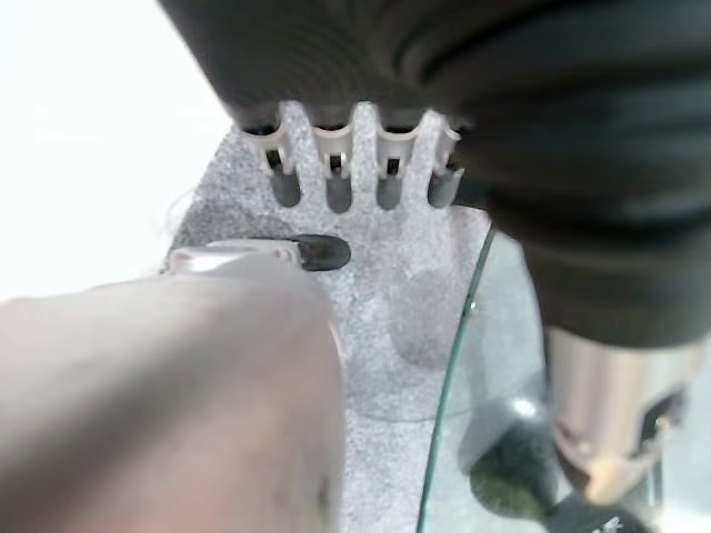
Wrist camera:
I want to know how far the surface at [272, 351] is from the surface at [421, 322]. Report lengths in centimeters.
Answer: About 60.7 cm apart.
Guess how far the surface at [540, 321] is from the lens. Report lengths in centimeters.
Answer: Close to 9.3 cm.
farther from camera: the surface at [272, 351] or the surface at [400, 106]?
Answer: The farther one is the surface at [272, 351].
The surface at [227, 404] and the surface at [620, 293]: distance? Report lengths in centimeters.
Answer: My estimate is 9.4 cm.
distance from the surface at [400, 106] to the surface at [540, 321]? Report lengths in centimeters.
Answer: About 6.5 cm, straight-line.
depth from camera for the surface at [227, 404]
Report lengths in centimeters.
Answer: I'd say 9.2 cm.
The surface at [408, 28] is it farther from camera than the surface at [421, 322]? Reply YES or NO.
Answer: NO
